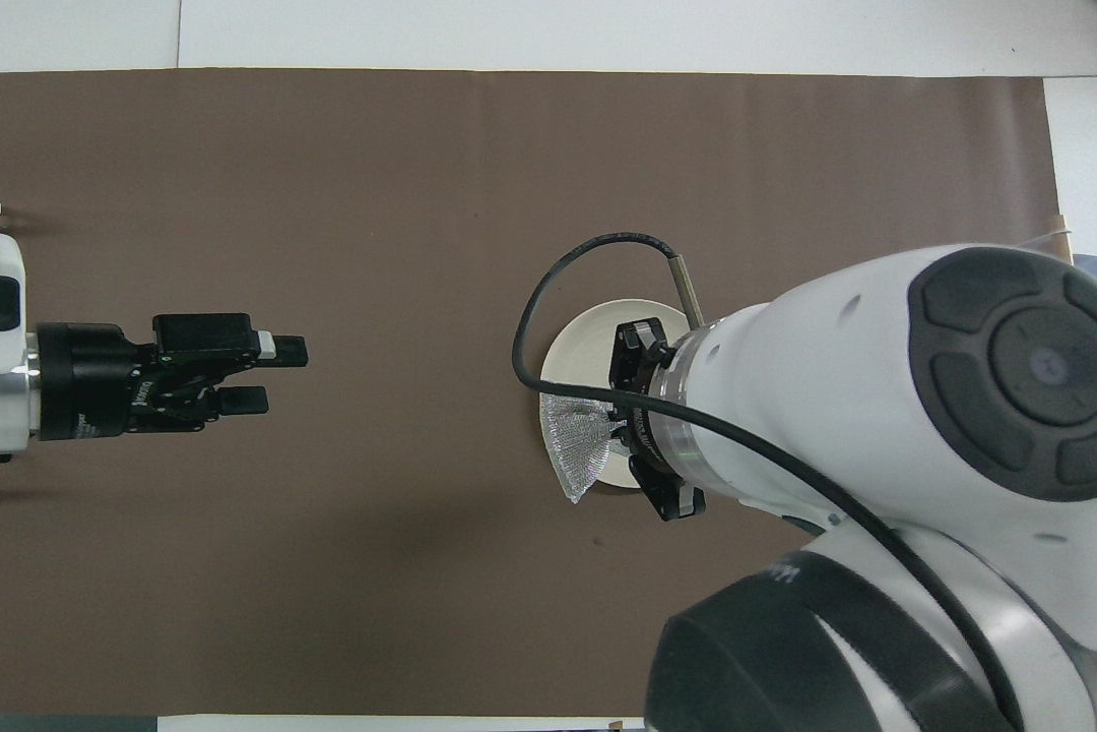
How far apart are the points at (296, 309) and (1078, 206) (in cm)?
99.6
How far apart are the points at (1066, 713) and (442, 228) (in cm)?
76.2
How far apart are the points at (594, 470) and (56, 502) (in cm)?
68.5
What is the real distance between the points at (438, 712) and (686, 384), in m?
0.66
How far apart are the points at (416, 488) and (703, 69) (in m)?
0.65
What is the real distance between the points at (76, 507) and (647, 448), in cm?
74.3
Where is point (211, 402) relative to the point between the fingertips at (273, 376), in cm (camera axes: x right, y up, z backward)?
-5.1, -2.0, -0.9
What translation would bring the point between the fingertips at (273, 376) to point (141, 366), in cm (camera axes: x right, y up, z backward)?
-5.8, 0.8, 9.3
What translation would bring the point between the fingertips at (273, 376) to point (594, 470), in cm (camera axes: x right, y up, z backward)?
24.0, -6.6, 3.6
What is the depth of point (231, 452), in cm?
84.7
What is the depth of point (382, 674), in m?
0.81
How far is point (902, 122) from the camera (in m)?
0.89
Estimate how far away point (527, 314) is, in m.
0.86
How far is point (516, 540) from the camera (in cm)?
83.7
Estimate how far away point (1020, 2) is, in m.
0.92
